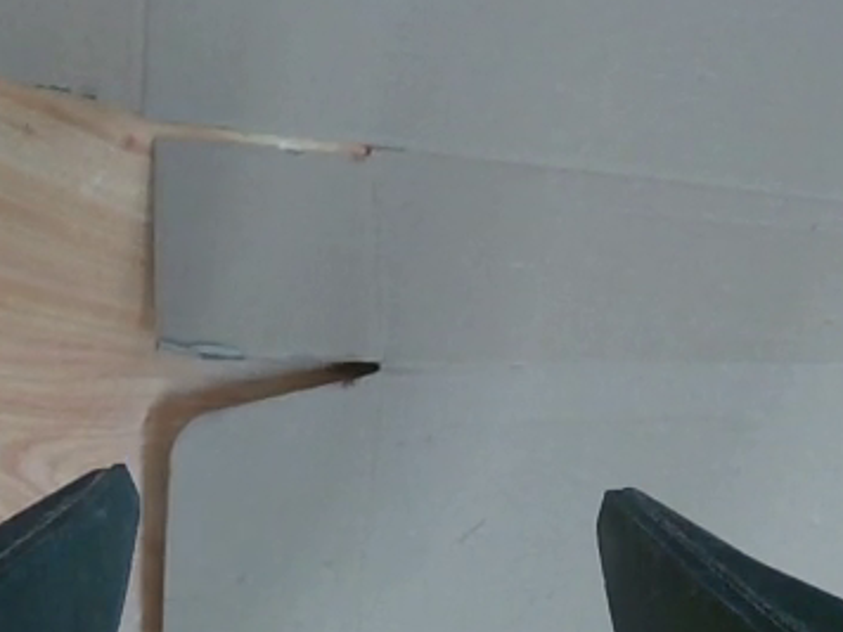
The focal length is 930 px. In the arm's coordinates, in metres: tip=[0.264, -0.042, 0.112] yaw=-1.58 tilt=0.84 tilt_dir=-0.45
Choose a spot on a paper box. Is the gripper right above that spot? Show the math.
Paper box: pixel (590, 39)
Going straight down, the gripper lands at: (197, 396)
Offset right in the picture ~ 0.118 m
Offset up in the picture ~ 0.103 m
Picture right, in the arm's axes = (cos(yaw), sin(yaw)) = (cos(-1.58), sin(-1.58)) = (-0.009, -1.000)
Picture up, in the arm's axes = (-sin(yaw), cos(yaw)) = (1.000, -0.009)
Move = offset right * picture right + offset up * picture up = 0.118 * (-0.009, -1.000) + 0.103 * (1.000, -0.009) = (0.102, -0.119) m
Goal = tip + move = (0.264, -0.042) + (0.102, -0.119) = (0.366, -0.161) m
Distance to move = sqrt(0.102**2 + (-0.119)**2) = 0.157 m
Lined up (within 0.02 m)? 0.157 >= 0.02, so no
